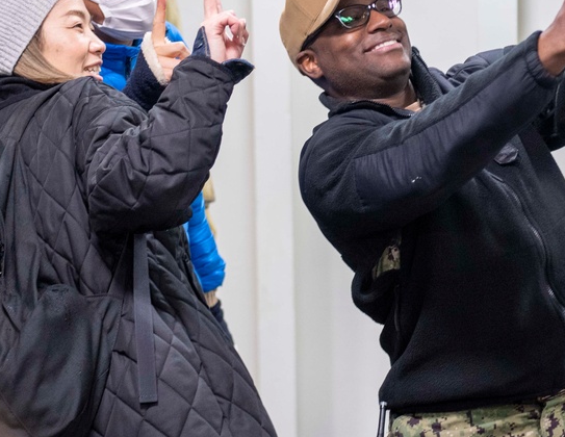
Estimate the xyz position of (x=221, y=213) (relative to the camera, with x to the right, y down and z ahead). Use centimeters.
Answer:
(-21, -2, 393)

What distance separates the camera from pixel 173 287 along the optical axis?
1770 mm

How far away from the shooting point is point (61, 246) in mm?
1686

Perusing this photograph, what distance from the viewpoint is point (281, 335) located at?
373 centimetres

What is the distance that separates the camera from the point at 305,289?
12.6ft

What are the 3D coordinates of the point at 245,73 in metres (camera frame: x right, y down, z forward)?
(-0.06, -0.22, 1.72)

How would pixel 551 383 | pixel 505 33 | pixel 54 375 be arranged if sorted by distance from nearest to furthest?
pixel 54 375, pixel 551 383, pixel 505 33

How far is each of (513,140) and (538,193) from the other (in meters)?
0.10

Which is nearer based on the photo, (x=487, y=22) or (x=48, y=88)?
(x=48, y=88)

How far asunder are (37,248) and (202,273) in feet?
2.99

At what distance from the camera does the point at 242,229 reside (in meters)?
3.92

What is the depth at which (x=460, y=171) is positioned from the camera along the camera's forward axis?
1.74m

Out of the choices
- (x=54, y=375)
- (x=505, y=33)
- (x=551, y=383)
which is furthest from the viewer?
(x=505, y=33)

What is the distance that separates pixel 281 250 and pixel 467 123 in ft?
6.69

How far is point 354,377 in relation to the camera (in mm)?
3830

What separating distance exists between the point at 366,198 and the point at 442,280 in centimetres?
21

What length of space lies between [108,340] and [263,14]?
2168mm

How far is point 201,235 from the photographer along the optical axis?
2521 mm

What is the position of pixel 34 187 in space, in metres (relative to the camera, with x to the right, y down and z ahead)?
(-0.37, -0.05, 1.71)

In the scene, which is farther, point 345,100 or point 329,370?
point 329,370

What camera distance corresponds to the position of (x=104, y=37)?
2.20m

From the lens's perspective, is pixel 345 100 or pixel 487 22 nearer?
pixel 345 100

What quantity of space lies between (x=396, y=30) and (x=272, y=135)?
166 cm
